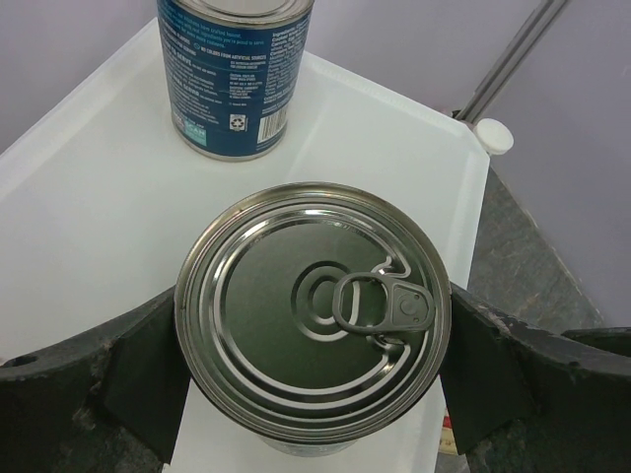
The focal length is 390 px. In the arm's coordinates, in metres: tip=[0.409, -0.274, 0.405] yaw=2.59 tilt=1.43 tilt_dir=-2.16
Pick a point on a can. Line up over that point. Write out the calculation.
Can: pixel (233, 53)
Where the gripper would land: (315, 285)
Offset right in the picture ≈ -0.045 m
Offset up in the picture ≈ 0.118 m
Picture right, in the arm's axes = (cos(yaw), sin(yaw)) = (cos(2.59), sin(2.59)) = (-0.852, 0.524)
Picture up, in the arm's axes = (-sin(yaw), cos(yaw)) = (-0.524, -0.852)
Move = offset right × picture right + offset up × picture up = -0.045 × (-0.852, 0.524) + 0.118 × (-0.524, -0.852) = (-0.023, -0.124) m
New position = tip + move = (0.409, -0.274) + (-0.023, -0.124) = (0.386, -0.398) m
Distance to move = √((-0.023)² + (-0.124)²) = 0.126 m
Already lined up (within 0.02 m)? 0.126 ≥ 0.02, so no
